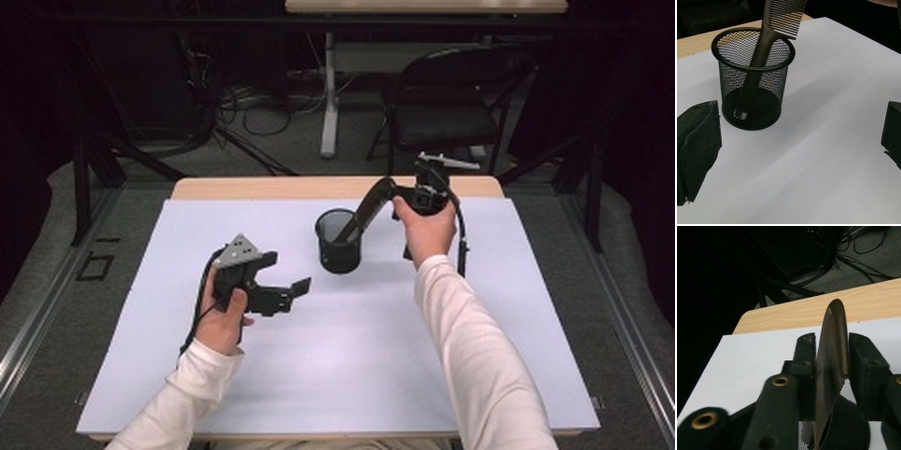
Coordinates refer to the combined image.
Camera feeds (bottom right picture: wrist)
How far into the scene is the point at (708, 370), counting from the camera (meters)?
About 0.528 m.
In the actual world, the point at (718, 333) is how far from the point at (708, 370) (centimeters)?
About 89.0 cm.
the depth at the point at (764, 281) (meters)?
About 1.486 m.
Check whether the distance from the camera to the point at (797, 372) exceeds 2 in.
Yes.
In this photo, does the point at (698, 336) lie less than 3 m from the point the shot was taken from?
Yes.
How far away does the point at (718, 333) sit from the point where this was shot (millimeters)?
About 1375 mm.
